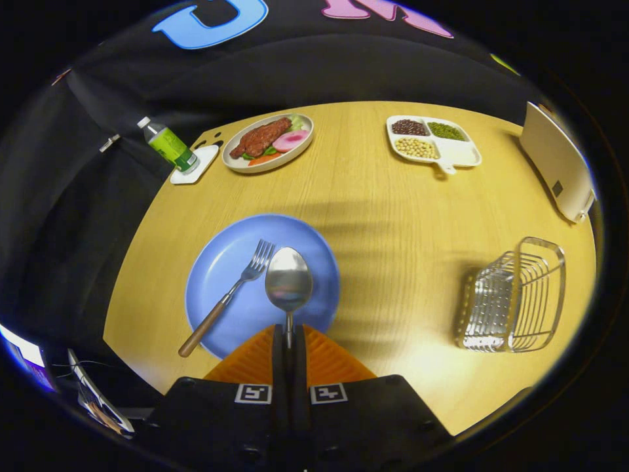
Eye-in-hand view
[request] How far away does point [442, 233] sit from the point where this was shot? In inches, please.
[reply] Around 9.1 in
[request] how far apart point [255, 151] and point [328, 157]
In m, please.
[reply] Around 0.146 m
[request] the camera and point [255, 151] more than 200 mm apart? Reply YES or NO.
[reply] YES
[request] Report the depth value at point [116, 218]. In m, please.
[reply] Around 0.593 m
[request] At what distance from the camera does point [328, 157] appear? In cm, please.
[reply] Around 35.1 cm
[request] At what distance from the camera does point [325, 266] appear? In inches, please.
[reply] Around 9.1 in
